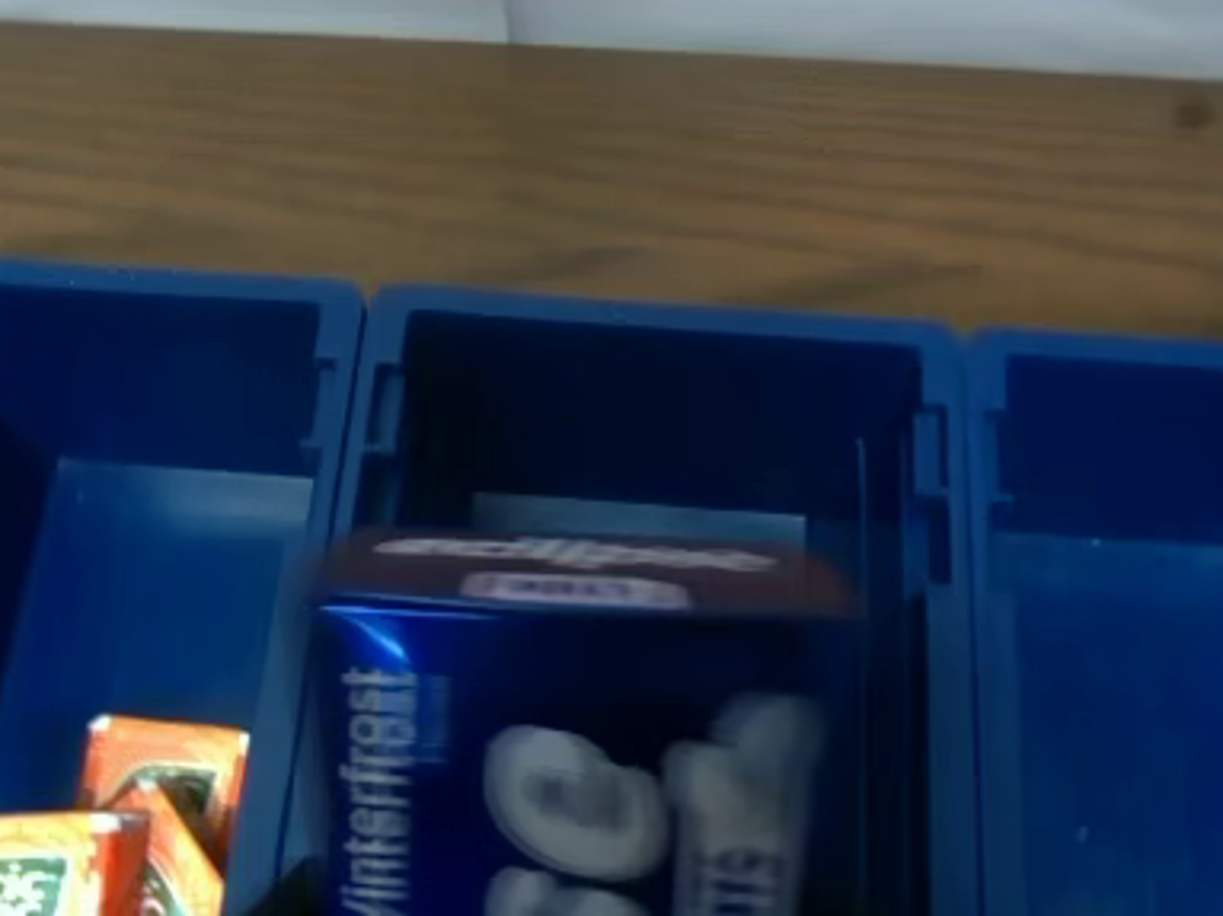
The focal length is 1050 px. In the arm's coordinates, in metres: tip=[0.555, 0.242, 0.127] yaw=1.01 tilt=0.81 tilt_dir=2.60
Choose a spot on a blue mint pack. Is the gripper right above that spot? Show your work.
Blue mint pack: pixel (601, 821)
Spot straight below the gripper: (582, 863)
Gap right in the image ≈ 0.002 m
Gap up in the image ≈ 0.001 m
Image right, in the arm's axes = (cos(yaw), sin(yaw)) = (cos(1.01), sin(1.01)) = (0.532, 0.847)
Image up, in the arm's axes = (-sin(yaw), cos(yaw)) = (-0.847, 0.532)
Move = gap right × image right + gap up × image up = 0.002 × (0.532, 0.847) + 0.001 × (-0.847, 0.532) = (0.000, 0.002) m
New position = tip + move = (0.555, 0.242) + (0.000, 0.002) = (0.555, 0.244) m
Distance to move = √(0.000² + 0.002²) = 0.002 m
Lined up (within 0.02 m)? 0.002 < 0.02, so yes
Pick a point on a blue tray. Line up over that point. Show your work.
Blue tray: pixel (965, 438)
Spot straight below the gripper: (582, 863)
Gap right in the image ≈ 0.060 m
Gap up in the image ≈ 0.068 m
Image right, in the arm's axes = (cos(yaw), sin(yaw)) = (cos(1.01), sin(1.01)) = (0.532, 0.847)
Image up, in the arm's axes = (-sin(yaw), cos(yaw)) = (-0.847, 0.532)
Move = gap right × image right + gap up × image up = 0.060 × (0.532, 0.847) + 0.068 × (-0.847, 0.532) = (-0.026, 0.087) m
New position = tip + move = (0.555, 0.242) + (-0.026, 0.087) = (0.529, 0.329) m
Distance to move = √((-0.026)² + 0.087²) = 0.091 m
Lined up before the move (within 0.02 m)? 0.091 ≥ 0.02, so no
